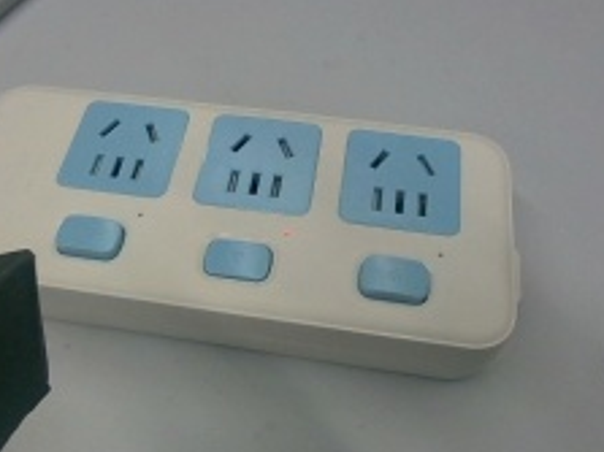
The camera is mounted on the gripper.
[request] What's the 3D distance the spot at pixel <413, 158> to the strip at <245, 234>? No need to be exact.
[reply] 6cm
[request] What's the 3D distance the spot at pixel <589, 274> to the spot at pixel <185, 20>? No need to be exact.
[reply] 19cm
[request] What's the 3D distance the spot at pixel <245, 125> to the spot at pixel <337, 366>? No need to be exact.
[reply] 8cm
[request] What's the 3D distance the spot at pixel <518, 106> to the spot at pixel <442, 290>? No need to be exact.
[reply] 11cm
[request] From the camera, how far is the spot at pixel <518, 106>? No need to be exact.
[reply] 23cm
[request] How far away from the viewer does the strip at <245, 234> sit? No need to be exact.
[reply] 16cm
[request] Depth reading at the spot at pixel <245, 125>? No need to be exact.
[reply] 18cm
